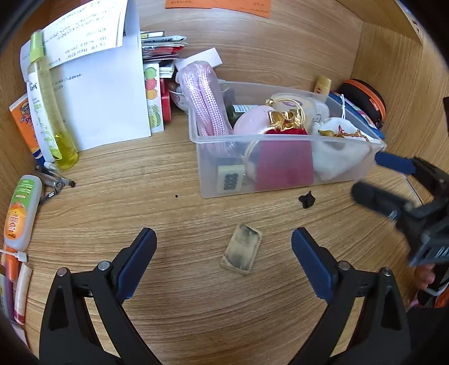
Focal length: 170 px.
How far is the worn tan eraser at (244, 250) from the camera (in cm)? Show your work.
Physical span ~ 2.4 cm
Opposite edges: (228, 243), (256, 255)
Span in pixels = sqrt((256 - 228)**2 + (255 - 243)**2) = 30 px
Depth = focal length * physical span / span in pixels = 170 * 2.4 / 30 = 13.6 cm
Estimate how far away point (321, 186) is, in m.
0.20
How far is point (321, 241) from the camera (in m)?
0.15
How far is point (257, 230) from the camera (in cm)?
14.0
